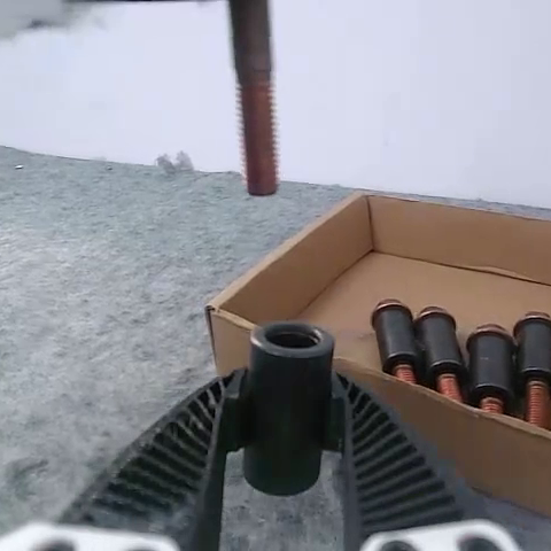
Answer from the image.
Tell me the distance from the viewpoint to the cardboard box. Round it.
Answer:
That's 0.30 meters.
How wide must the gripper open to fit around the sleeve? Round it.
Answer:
I'd estimate 0.02 meters.
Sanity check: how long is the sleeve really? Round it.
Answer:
Around 0.04 meters long.
